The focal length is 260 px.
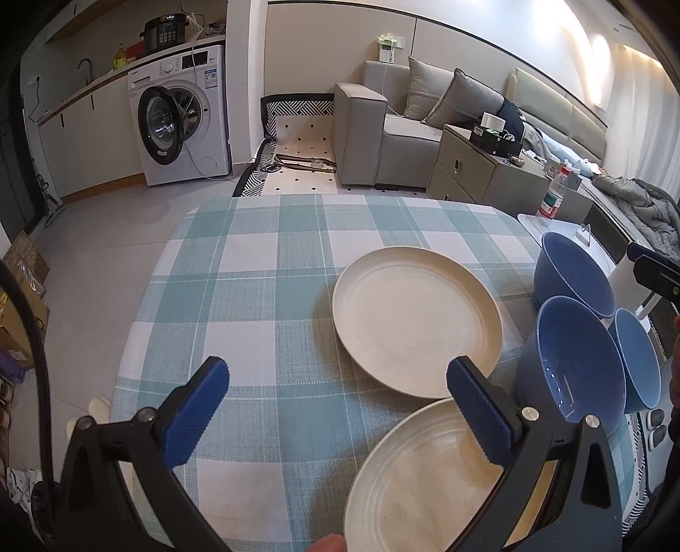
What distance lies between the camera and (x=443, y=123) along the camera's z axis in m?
1.296

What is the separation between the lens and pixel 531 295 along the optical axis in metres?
0.327

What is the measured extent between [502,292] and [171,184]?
5.924 feet

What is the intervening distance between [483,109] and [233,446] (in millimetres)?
1817

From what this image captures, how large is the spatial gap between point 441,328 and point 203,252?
0.324 metres

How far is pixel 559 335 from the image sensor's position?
0.728 ft

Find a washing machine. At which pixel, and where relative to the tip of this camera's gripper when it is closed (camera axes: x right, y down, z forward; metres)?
(183, 123), offset (-0.748, -0.800, 0.789)

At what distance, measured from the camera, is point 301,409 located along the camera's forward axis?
8.22 inches

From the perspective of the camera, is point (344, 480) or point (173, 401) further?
point (344, 480)

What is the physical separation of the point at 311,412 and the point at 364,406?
0.048m

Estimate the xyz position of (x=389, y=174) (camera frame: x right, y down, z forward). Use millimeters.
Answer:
(273, -582, 1308)

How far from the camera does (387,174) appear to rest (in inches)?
51.46

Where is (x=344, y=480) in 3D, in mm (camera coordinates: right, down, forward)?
(4, 162, 168)

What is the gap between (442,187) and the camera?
3.398 ft

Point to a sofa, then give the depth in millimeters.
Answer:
(383, 136), 1136 millimeters

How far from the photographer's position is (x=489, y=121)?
0.791 m

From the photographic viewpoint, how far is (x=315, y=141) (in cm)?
180.5

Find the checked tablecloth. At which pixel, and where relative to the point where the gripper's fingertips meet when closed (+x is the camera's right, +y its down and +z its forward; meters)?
[255,263], offset (-0.106, -0.058, 0.192)

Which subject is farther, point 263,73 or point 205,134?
point 263,73

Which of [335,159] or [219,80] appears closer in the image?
[219,80]
